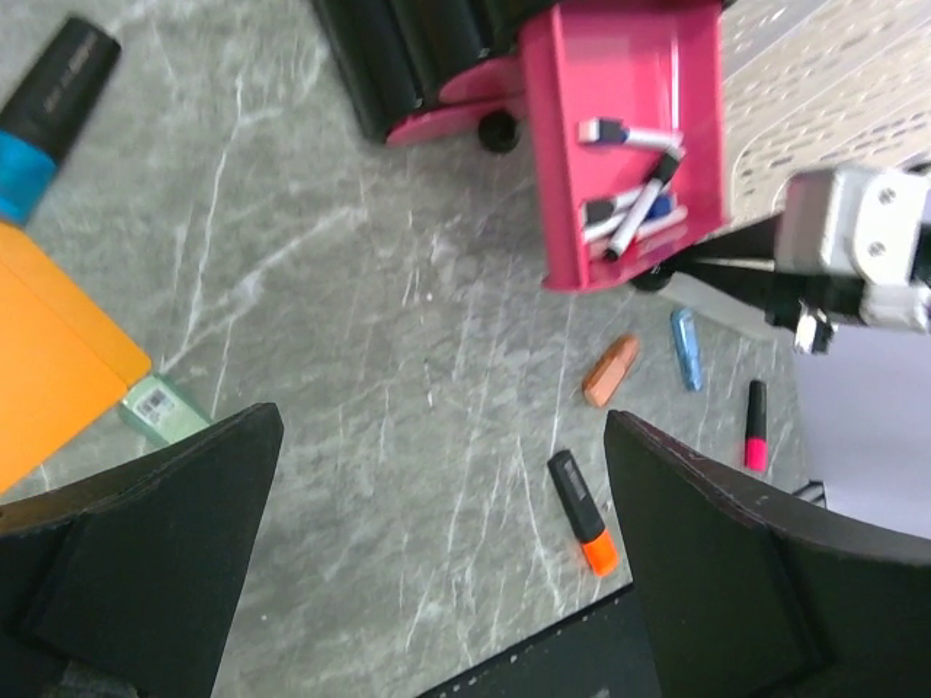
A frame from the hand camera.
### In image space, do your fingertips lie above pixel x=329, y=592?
Yes

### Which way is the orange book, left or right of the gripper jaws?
Left

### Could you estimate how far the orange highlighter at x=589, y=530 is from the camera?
Approx. 449mm

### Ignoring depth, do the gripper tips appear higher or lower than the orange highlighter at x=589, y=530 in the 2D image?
Higher

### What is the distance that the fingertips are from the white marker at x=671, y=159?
Approx. 294mm

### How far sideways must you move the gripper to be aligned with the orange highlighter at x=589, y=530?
Right by 105mm

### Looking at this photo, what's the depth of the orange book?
Approx. 259mm

